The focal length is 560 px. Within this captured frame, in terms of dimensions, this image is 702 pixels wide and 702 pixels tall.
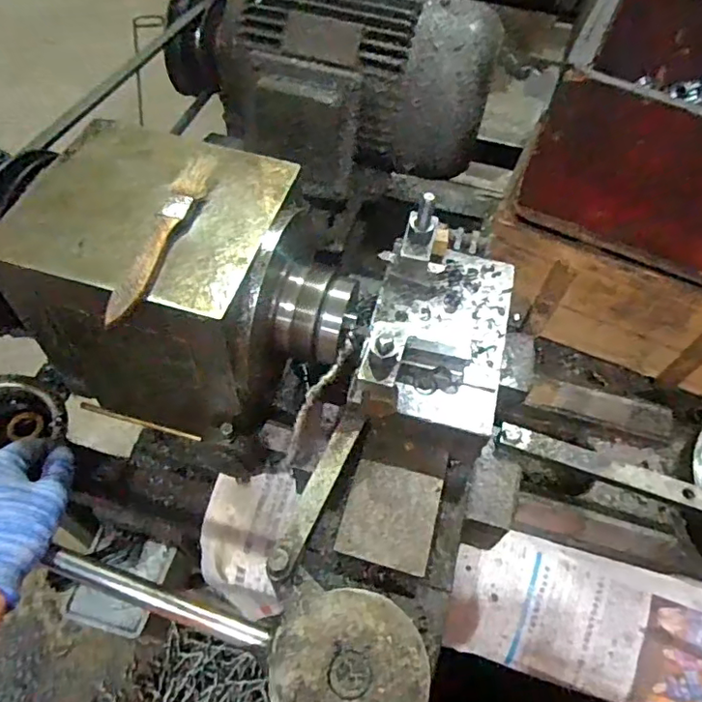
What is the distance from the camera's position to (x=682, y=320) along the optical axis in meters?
0.600

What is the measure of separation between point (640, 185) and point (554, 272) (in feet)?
0.432

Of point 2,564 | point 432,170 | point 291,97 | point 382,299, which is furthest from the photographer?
point 432,170

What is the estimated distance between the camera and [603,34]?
50.0cm

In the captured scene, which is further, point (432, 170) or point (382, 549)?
point (432, 170)

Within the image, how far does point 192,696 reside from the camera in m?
1.054

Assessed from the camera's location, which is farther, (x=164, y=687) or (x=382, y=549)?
(x=164, y=687)

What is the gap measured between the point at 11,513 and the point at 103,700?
94.4 centimetres

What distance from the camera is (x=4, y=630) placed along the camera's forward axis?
44.23 inches

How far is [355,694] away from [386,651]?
0.102ft

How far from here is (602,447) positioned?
52.9 cm

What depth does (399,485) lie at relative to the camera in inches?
17.11

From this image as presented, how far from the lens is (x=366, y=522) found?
1.366ft

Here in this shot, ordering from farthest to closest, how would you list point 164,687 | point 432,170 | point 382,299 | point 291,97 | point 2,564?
point 164,687, point 432,170, point 291,97, point 382,299, point 2,564

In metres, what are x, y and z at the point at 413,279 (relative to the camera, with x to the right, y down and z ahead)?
(0.054, -0.062, 0.488)

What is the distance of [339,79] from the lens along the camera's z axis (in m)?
0.556

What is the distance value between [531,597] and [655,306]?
0.329m

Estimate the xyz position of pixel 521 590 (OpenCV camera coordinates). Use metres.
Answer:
(0.160, 0.224, 0.524)

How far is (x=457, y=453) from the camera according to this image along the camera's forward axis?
46.0 cm

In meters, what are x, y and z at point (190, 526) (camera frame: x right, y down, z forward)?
(-0.173, 0.190, 0.606)

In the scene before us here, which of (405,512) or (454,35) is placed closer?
(405,512)

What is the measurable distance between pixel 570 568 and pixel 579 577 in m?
0.011

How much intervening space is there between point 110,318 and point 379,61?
0.420m
